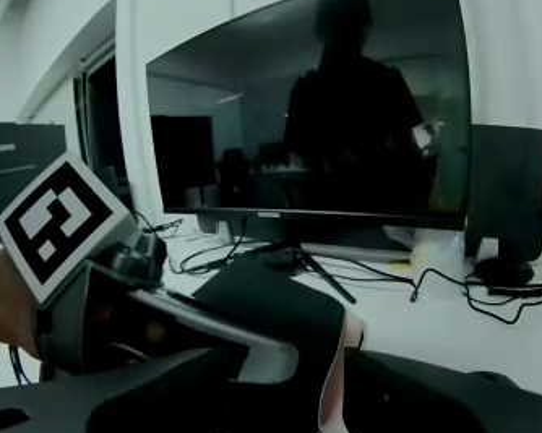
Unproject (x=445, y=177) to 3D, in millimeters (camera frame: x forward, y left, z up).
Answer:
(279, -228, 54)

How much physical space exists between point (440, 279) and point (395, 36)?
343 millimetres

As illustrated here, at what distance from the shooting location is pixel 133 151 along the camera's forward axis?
0.895 metres

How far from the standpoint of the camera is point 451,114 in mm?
255

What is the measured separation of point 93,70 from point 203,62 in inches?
56.49

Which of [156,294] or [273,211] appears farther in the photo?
[273,211]

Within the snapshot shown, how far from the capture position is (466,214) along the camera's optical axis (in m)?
0.274

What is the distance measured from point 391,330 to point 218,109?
1.487ft

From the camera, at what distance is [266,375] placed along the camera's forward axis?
12.2 centimetres

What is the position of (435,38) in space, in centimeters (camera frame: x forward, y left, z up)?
(23.8, -20.5, 23.2)

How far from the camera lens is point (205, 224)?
2.199ft

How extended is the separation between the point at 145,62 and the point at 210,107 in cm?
61.7

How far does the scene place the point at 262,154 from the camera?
0.413 m

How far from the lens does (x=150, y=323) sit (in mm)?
108

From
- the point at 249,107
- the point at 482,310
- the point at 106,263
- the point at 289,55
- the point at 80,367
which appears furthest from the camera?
the point at 249,107

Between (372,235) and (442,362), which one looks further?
(372,235)

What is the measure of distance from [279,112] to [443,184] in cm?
26.3

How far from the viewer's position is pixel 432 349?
22.2 cm

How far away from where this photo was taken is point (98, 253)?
106 mm

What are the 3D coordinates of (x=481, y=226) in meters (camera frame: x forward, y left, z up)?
(0.350, -0.370, -0.013)

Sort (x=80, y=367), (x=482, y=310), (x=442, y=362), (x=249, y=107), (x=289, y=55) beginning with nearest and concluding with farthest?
(x=80, y=367) → (x=442, y=362) → (x=482, y=310) → (x=289, y=55) → (x=249, y=107)

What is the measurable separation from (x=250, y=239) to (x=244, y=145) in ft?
0.833

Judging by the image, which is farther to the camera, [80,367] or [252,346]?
[252,346]
